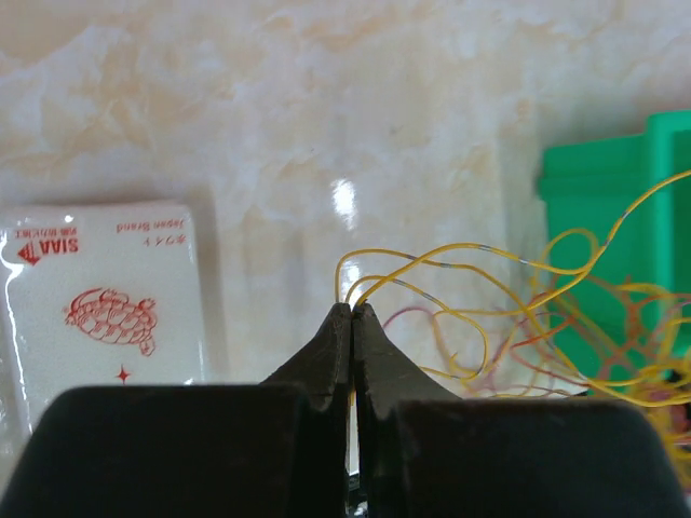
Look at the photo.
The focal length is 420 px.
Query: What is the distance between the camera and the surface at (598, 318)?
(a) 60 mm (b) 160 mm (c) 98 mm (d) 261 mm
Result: d
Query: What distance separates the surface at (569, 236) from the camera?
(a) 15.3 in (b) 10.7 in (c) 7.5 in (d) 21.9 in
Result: b
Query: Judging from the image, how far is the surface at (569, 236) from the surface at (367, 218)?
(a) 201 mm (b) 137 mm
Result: b
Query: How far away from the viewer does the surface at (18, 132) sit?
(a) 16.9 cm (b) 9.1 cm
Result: a
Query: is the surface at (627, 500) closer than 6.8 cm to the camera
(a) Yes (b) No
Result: a
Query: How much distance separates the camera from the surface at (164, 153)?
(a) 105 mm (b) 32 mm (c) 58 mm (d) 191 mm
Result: d
